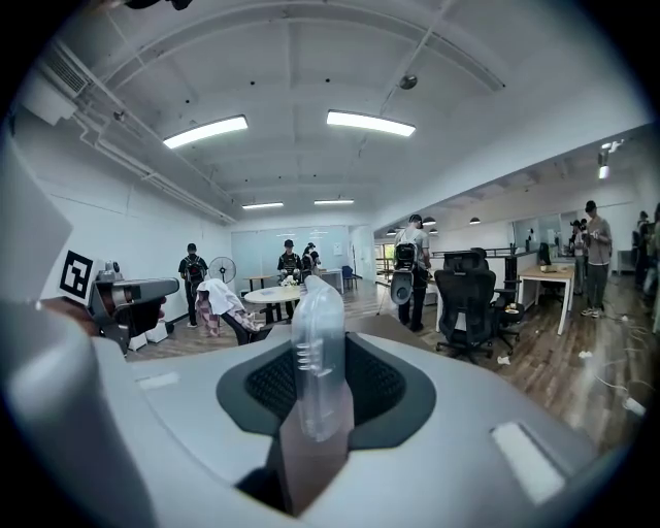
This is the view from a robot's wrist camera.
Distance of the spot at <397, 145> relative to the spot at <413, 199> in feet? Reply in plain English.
Roughly 4.4 feet.
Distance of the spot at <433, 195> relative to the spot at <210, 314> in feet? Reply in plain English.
Roughly 13.5 feet.
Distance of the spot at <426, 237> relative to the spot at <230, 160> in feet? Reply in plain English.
Roughly 14.4 feet.
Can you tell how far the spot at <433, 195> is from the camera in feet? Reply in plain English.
I'd estimate 9.2 feet.
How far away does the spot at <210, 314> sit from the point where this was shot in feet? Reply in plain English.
Approximately 4.0 feet.
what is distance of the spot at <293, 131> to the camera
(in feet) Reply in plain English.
I'd say 8.2 feet.
